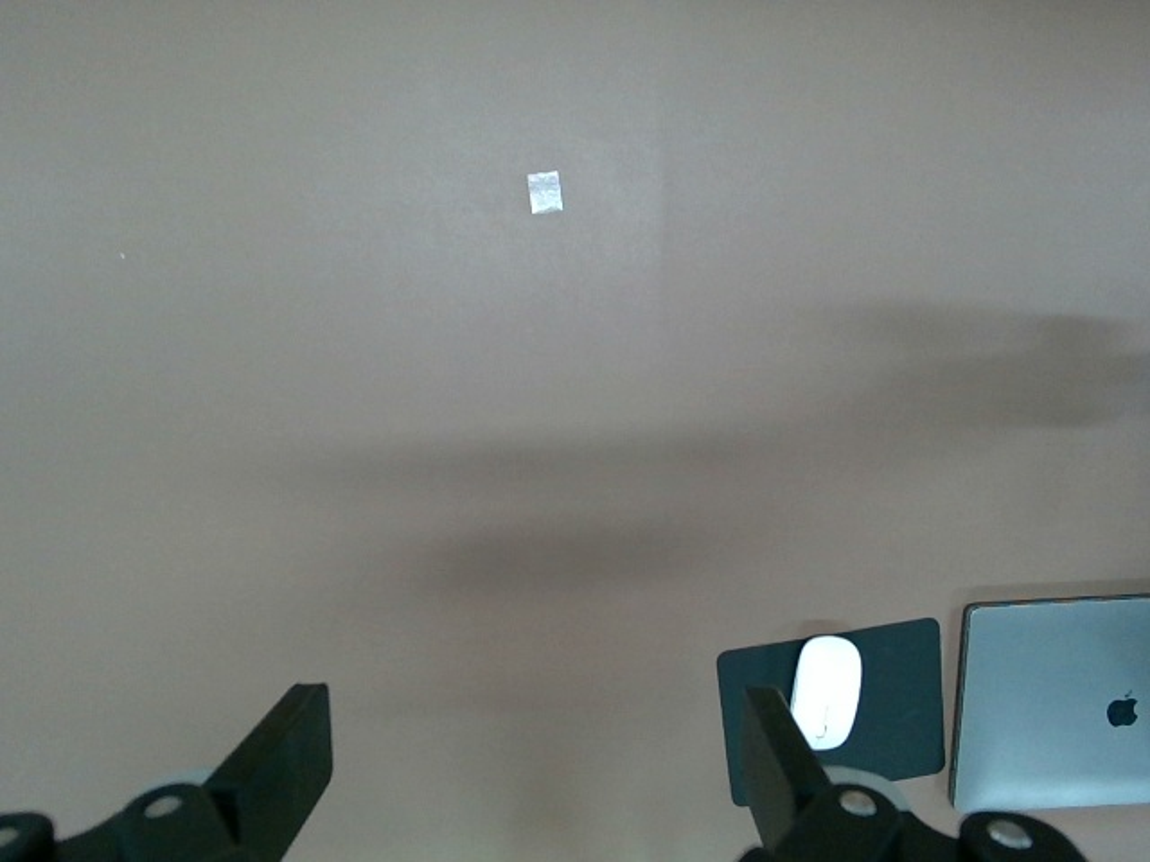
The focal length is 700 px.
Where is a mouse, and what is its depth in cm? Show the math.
Location: (822, 694)
Endpoints: (793, 687), (860, 698)
Apparent size = sqrt((860 - 793)^2 + (698 - 687)^2) = 68 px
Real size ≈ 6.4 cm
Distance = focal length * real size / apparent size = 700 * 6.4 / 68 = 65.9 cm
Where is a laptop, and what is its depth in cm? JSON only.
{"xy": [1053, 701], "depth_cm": 64.8}
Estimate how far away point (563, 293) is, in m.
0.557
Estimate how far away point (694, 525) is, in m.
0.602
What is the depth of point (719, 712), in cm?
63.7
